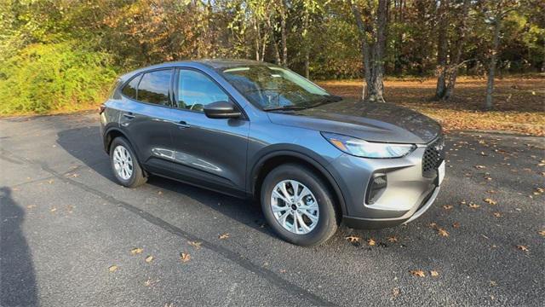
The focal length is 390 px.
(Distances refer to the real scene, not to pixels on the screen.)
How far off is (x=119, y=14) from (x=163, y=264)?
1474cm

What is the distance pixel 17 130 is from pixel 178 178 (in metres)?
9.13

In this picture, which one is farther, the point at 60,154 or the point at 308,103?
the point at 60,154

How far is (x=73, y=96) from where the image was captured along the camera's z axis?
14.9 m

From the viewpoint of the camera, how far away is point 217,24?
45.9 ft

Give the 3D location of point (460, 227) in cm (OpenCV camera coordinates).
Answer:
(179, 70, 368)

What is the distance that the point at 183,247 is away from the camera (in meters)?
3.59

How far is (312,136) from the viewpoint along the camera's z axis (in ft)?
10.6

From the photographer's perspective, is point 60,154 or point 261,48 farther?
point 261,48

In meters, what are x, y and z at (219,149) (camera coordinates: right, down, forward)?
(-0.54, -0.04, 3.88)

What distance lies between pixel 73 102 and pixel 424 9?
13.1 metres

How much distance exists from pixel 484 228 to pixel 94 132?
8.99m

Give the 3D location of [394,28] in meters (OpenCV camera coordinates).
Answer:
(4.45, -4.55, 14.07)

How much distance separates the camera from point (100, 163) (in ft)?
22.2

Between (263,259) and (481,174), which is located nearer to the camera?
(263,259)

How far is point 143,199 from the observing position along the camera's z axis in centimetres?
483

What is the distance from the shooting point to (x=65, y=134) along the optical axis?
985 cm

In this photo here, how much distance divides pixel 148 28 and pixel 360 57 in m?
11.5

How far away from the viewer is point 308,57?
22719 mm

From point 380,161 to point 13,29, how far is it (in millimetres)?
18552

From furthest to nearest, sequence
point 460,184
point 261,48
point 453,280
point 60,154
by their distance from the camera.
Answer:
point 261,48
point 60,154
point 460,184
point 453,280

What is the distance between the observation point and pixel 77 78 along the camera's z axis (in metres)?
15.0

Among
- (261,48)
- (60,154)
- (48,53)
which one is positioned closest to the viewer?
(60,154)
